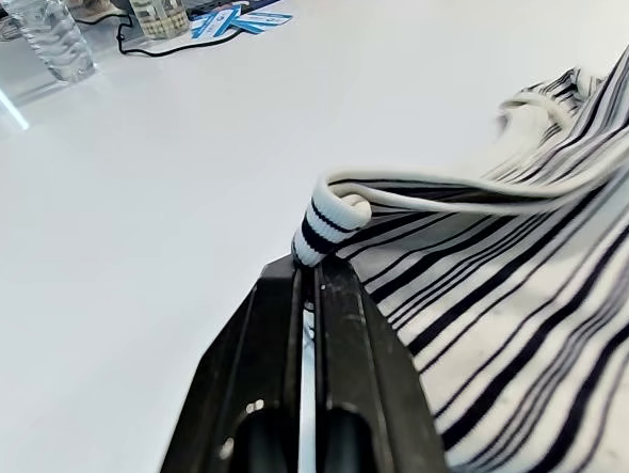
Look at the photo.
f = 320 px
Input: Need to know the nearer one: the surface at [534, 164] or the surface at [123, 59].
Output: The surface at [534, 164], by the look of it.
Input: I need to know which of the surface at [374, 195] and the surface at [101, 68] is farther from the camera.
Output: The surface at [101, 68], I'd say.
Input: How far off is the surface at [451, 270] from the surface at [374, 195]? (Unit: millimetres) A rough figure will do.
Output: I get 54 mm.
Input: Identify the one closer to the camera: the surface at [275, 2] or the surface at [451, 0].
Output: The surface at [451, 0] is closest.
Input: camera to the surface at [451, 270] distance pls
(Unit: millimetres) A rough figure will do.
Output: Depth: 120 mm.
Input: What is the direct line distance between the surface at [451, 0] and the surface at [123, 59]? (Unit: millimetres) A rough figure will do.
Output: Around 470 mm, point to point.
